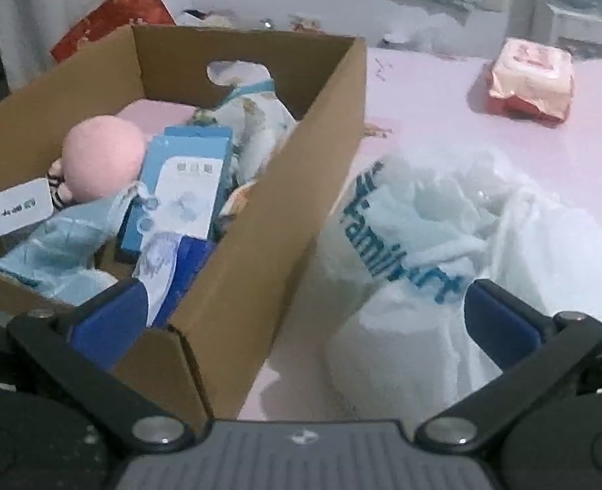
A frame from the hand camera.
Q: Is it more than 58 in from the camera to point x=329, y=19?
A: yes
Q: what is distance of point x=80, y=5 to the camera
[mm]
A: 1412 mm
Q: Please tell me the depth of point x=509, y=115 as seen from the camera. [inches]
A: 22.5 in
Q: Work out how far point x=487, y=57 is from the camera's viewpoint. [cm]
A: 185.9 cm
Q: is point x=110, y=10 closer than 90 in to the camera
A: yes
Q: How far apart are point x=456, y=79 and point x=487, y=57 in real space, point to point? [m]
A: 1.447 m
